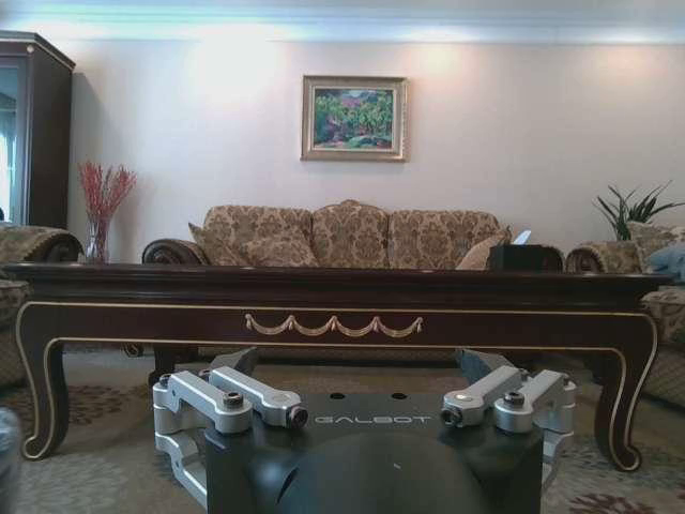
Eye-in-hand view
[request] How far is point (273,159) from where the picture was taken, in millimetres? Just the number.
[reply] 3212
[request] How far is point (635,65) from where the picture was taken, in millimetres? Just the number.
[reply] 3206
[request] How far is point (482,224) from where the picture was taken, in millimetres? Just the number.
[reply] 2856
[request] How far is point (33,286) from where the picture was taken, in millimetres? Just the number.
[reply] 1090
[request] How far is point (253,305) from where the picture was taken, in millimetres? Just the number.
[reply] 1085
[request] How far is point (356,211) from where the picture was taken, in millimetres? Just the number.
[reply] 2936
